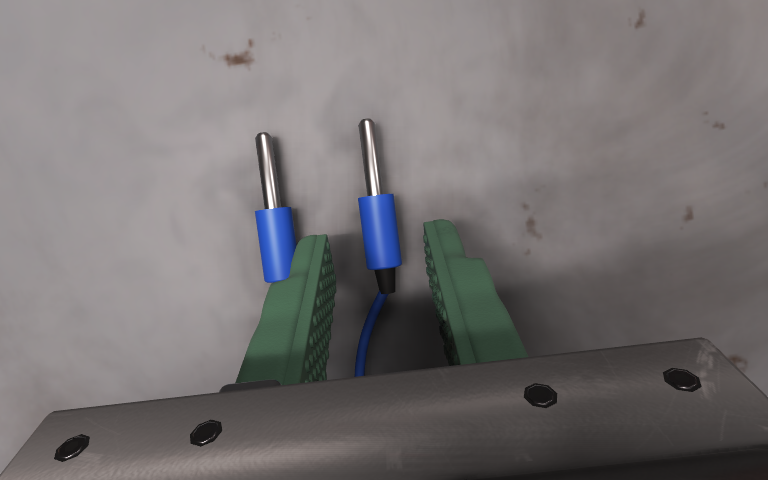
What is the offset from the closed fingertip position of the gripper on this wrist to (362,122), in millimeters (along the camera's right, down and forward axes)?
(-6, -49, 12)

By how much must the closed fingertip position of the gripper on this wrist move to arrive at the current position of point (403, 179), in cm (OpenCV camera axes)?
(1.0, -2.9, 2.2)

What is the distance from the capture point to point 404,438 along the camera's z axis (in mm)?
64

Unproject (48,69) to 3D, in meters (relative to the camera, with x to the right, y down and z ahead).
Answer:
(-0.136, -0.069, 0.187)

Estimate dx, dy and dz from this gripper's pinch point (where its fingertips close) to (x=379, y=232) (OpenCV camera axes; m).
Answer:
(0.000, -0.007, 0.009)

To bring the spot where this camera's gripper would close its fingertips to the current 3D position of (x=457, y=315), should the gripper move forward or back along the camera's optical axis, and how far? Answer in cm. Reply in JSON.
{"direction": "back", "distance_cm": 5.4}

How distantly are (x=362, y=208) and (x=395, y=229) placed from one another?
0.049 ft

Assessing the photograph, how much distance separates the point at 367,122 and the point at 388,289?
0.064 metres

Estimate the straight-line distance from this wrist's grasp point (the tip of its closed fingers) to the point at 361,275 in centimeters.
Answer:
2.7

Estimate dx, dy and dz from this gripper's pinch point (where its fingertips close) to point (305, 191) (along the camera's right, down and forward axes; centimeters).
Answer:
(-3.0, -2.4, 2.3)

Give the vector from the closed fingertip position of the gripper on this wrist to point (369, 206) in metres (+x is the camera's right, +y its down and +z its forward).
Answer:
(-0.003, -0.017, 0.009)

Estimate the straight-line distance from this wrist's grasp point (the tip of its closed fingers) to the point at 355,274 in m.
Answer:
0.028

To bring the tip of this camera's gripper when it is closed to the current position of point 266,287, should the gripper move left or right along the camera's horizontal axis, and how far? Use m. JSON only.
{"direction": "left", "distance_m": 0.046}

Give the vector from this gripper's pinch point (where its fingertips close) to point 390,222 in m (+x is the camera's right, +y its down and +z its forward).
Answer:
(0.004, -0.011, 0.010)

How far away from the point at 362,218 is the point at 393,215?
1.2 cm

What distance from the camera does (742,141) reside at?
0.596 feet

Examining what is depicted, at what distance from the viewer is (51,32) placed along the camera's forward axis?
0.186 meters

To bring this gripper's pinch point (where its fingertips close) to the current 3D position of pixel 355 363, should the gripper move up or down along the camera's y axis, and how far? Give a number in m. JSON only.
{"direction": "down", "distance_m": 0.045}

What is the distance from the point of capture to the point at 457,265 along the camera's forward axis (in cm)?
12.8

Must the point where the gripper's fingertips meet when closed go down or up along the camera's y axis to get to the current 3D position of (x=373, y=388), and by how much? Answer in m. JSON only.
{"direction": "down", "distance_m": 0.019}
